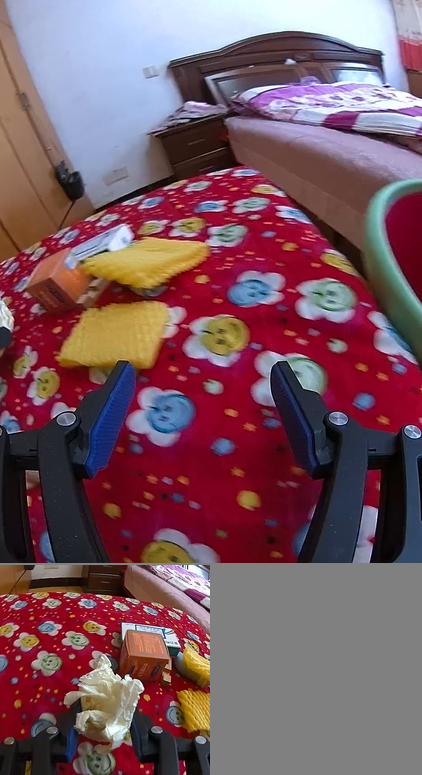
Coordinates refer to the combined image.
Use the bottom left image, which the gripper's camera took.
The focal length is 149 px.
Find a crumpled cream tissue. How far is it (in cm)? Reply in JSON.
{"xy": [108, 697], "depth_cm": 9.5}
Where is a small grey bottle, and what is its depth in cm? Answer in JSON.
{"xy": [189, 675], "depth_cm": 19.1}
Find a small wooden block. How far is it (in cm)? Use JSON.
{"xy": [166, 676], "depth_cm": 18.3}
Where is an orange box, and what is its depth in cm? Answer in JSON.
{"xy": [143, 655], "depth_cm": 15.3}
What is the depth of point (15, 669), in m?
0.16
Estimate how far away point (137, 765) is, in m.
0.11
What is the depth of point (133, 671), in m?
0.17
